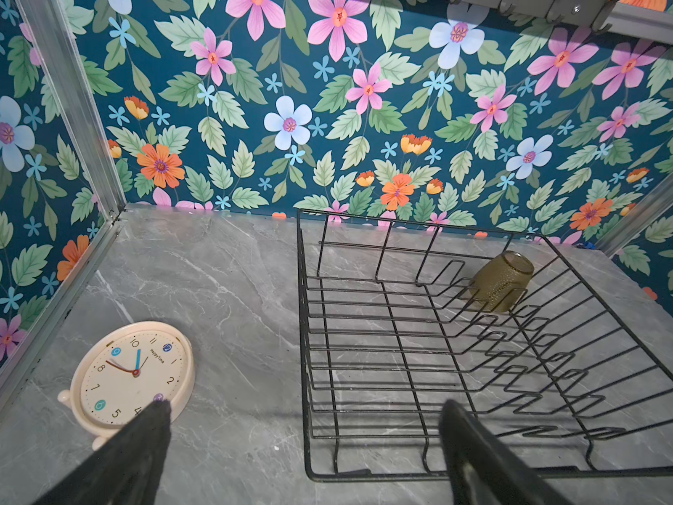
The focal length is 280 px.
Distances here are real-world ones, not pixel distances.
The distance of pixel (491, 470) from pixel (576, 60) is about 68 centimetres.
From the lens, pixel (22, 195) is about 36 centimetres away.
The distance from the camera to pixel (338, 123) is 53 centimetres.
Seen from the camera, pixel (358, 458) lies at a depth of 33 centimetres.
Pixel (576, 60) has a depth from the camera of 53 centimetres.
The camera is separated from pixel (465, 399) by 41 centimetres.
